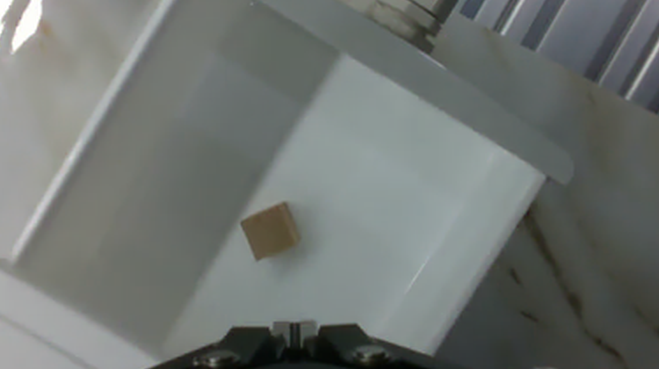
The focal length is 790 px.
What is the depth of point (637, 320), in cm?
45.8
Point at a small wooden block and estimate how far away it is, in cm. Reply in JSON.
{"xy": [271, 227], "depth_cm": 36.2}
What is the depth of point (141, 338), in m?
0.298
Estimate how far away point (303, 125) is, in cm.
37.0
